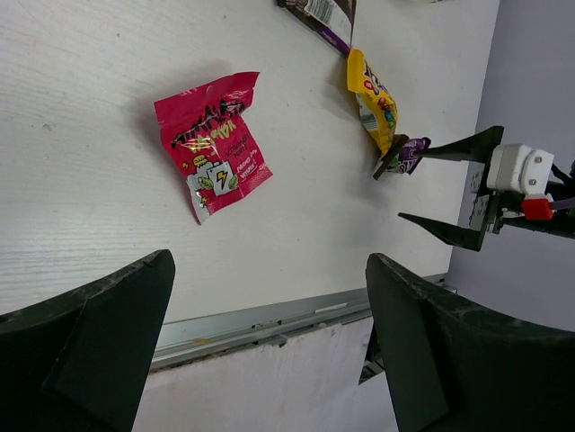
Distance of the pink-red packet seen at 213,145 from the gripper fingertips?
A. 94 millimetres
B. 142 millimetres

B. 142 millimetres

